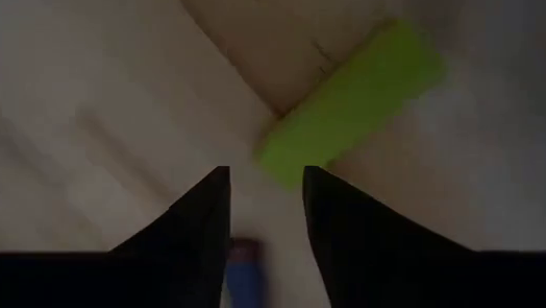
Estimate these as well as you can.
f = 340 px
The width of the yellow-green block at 352,103 is 2.6 cm.
The longest visible dimension of the yellow-green block at 352,103 is 7.7 cm.
The depth of the yellow-green block at 352,103 is 12.1 cm.
